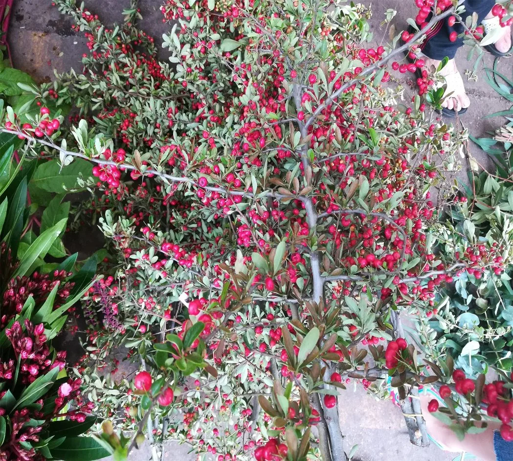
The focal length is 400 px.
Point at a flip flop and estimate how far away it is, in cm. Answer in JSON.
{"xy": [419, 76], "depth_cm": 105.4}
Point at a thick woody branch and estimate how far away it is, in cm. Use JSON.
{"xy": [409, 401], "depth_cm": 79.5}
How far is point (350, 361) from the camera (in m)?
0.489
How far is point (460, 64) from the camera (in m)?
1.084
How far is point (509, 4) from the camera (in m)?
0.454
